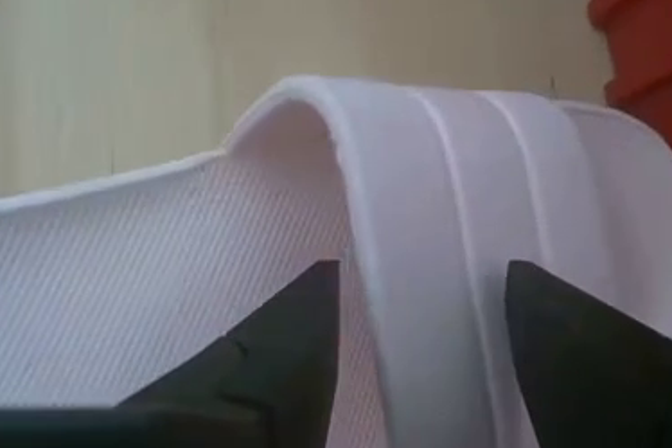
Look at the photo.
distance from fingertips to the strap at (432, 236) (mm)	12
